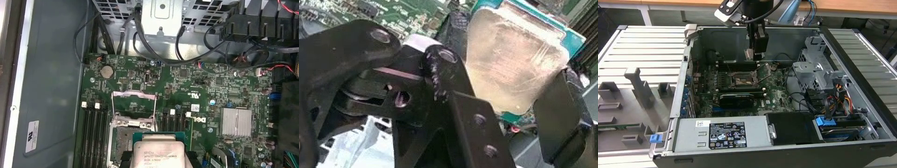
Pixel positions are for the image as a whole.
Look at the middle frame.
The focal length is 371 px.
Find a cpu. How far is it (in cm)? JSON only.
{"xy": [512, 61], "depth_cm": 14.6}
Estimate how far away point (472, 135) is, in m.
0.080
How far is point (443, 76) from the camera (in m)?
0.101
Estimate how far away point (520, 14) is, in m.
0.138
